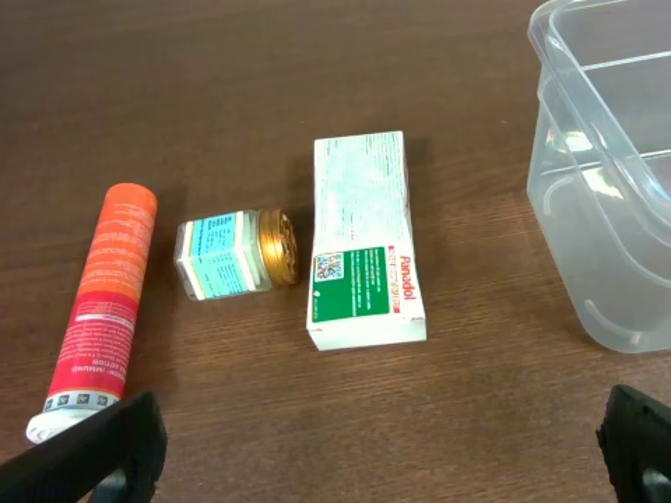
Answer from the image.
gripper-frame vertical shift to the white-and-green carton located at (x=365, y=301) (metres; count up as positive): -0.035
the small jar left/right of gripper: left
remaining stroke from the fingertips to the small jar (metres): 0.120
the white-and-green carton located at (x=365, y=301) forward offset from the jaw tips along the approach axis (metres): 0.099
